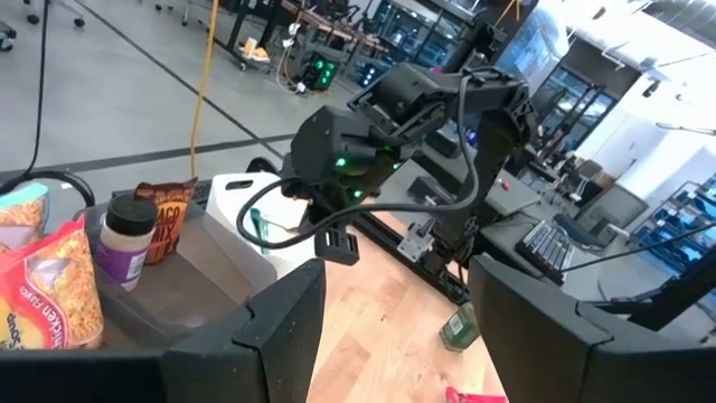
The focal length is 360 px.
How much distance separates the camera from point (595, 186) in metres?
4.346

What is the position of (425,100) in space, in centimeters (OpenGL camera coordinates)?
(6.7, 10.9, -37.7)

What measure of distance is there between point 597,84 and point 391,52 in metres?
2.638

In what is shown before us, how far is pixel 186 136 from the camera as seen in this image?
2.403 m

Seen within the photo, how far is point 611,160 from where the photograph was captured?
4425mm

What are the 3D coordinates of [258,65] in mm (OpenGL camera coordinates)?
(-1196, 1638, -4232)

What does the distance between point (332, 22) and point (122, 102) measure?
3007 millimetres

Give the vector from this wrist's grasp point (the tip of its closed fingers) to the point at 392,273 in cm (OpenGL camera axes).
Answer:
(5.3, -12.0, -62.8)

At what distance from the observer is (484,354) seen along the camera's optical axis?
2.210 ft

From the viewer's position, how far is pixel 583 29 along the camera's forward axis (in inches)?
167.70

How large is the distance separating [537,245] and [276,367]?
1.122m

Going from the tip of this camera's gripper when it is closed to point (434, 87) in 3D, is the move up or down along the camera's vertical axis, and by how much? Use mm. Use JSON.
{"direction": "up", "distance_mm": 141}

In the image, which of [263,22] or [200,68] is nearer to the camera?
[200,68]

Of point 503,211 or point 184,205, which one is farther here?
point 503,211

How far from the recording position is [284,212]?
627 millimetres

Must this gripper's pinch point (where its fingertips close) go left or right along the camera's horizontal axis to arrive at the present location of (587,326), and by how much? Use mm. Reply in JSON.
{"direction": "right", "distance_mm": 30}

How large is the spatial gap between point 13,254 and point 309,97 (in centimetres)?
455.8

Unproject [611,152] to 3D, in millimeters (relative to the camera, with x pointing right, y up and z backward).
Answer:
(3082, 646, -4419)

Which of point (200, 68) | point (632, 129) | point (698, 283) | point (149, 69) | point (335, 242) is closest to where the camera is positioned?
point (335, 242)

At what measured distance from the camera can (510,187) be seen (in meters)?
1.343

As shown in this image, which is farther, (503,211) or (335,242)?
(503,211)

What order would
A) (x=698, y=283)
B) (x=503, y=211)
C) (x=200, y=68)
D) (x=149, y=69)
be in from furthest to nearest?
(x=200, y=68), (x=149, y=69), (x=503, y=211), (x=698, y=283)

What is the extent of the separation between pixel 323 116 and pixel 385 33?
5.203 metres

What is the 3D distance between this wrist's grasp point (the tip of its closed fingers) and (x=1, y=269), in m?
0.284

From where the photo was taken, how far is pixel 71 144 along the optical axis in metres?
1.791

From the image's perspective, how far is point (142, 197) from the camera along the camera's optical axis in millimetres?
389

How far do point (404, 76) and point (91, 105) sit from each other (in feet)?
8.078
